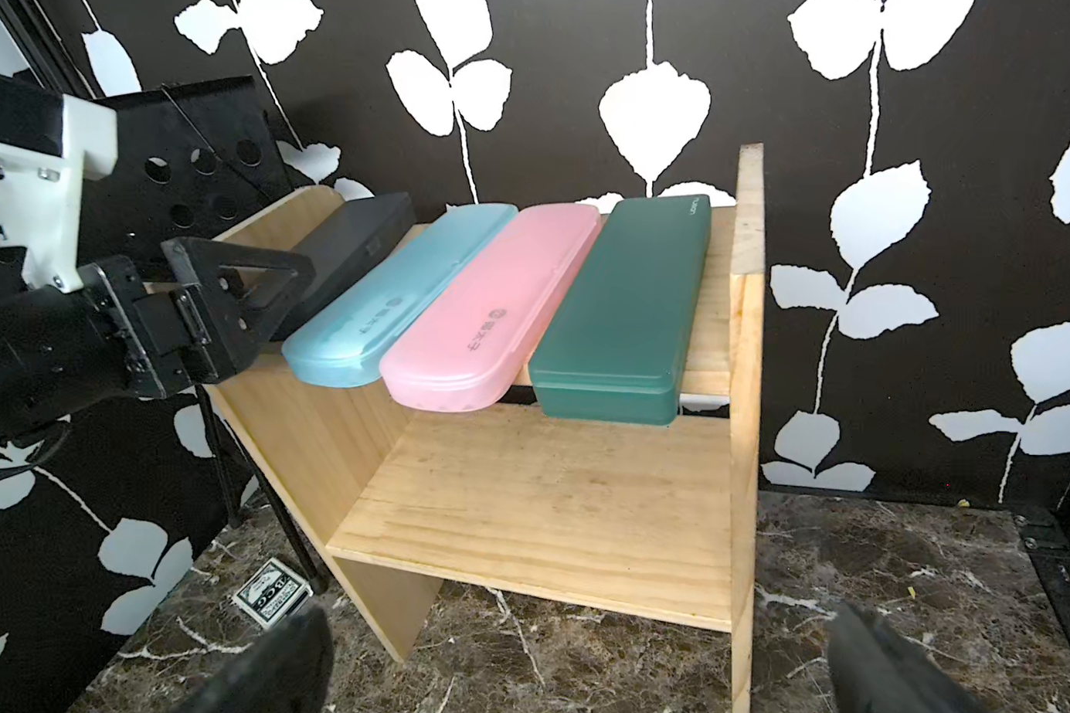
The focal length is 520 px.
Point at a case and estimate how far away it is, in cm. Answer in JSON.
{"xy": [608, 358], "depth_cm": 23.9}
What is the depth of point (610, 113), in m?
0.526
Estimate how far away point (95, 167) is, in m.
0.258
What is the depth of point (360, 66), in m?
0.564
